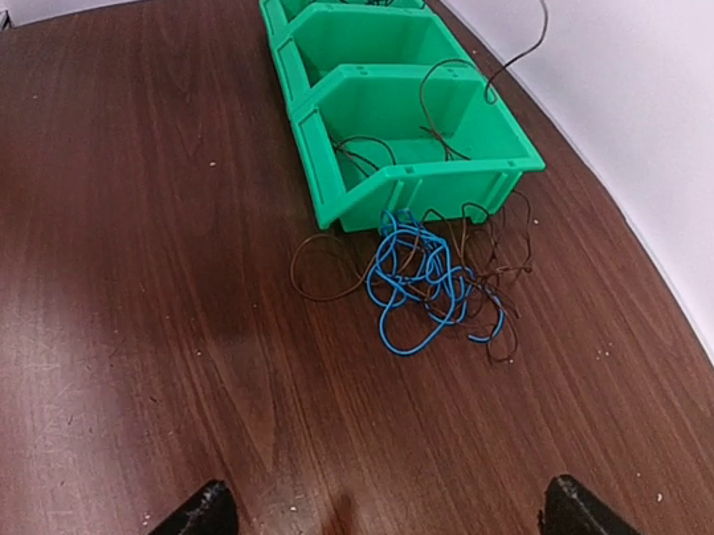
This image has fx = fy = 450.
Pixel (88, 4) sits deeper in the scene than pixel (281, 384), by 22.2 centimeters.
Looking through the camera, pixel (229, 209) is about 35.0 centimeters away.
From the lens, pixel (245, 20) is about 51.2 centimeters away.
Looking through the camera, pixel (23, 487) is about 20.8 centimeters away.
